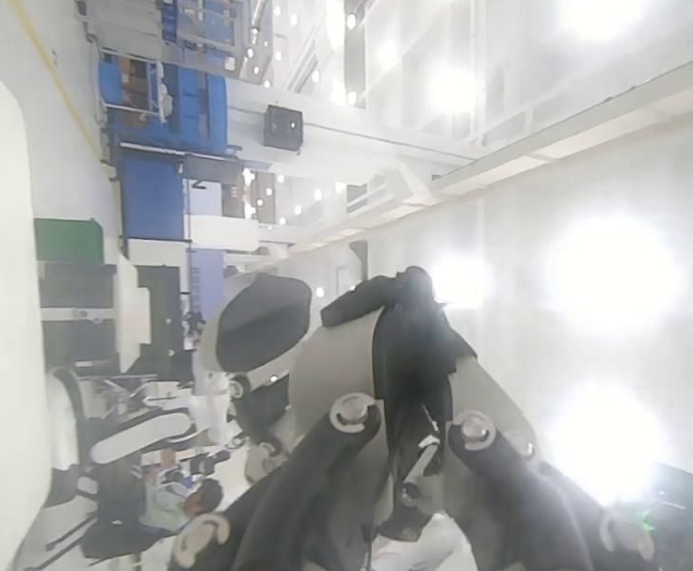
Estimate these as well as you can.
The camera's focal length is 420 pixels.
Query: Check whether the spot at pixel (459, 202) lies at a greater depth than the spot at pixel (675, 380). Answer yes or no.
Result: yes
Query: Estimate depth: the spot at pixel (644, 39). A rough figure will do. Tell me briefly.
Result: Roughly 8ft.
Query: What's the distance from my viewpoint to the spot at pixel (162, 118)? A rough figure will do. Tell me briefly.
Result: About 17ft.
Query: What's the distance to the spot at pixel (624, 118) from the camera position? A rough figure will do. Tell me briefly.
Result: Somewhere near 7ft.
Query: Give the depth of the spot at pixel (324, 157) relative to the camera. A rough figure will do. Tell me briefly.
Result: The spot at pixel (324, 157) sits about 15ft away.
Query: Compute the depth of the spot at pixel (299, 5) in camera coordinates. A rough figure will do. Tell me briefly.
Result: Depth: 22ft.
